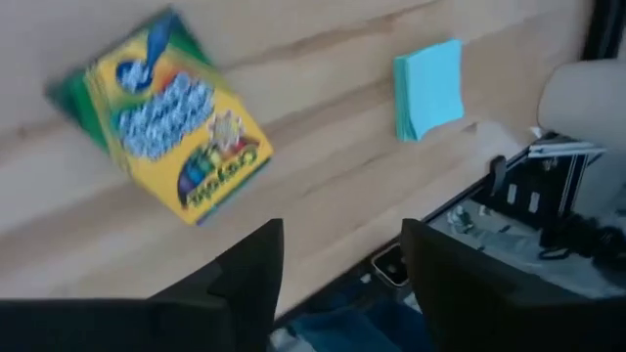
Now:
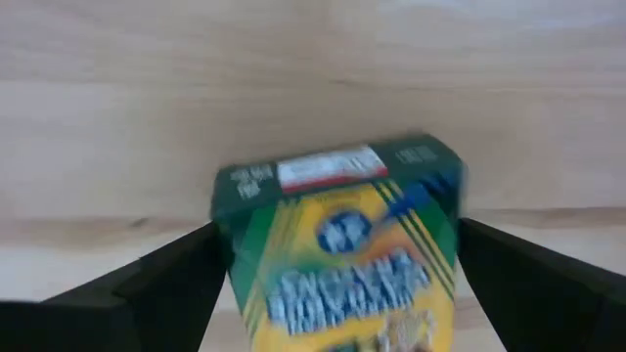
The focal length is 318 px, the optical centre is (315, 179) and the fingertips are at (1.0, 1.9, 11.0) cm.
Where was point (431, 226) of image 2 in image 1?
[189, 49]
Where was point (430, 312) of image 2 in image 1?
[232, 110]
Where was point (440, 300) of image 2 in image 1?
[231, 99]
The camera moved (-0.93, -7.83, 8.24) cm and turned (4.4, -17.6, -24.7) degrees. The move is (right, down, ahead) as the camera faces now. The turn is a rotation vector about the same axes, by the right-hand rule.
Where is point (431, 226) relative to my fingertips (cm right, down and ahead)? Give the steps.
In image 1: (189, 49)
Lens distortion: small
Without the rotation = (189, 49) rotated by (-4.4, 17.6, 24.7) degrees = (347, 64)
Shift in y = 64 - 226 = -162 px
Pixels from centre = 64 - 179 = -115 px
Depth = (focal length * move down - pixels from centre * move ahead) / shift = (318 * (-7.83) - (-115) * 8.24) / (-162) = (-2489.94 - (-947.6)) / (-162) = -1542.34 / (-162) = 9.5 cm
Right of the camera = (x - centre x) * depth / focal length = (431 - 315) * 9.5 / 318 = 3.5 cm
Down from the camera = (y - centre y) * depth / focal length = (226 - 179) * 9.5 / 318 = 1.4 cm
From the fingertips = (right, down, depth) - fingertips = (3.5, 1.4, 9.5) - (1.0, 1.9, 11.0) = (2.5, -0.5, -1.5) cm
Would the fingertips close on that exact spot? maybe
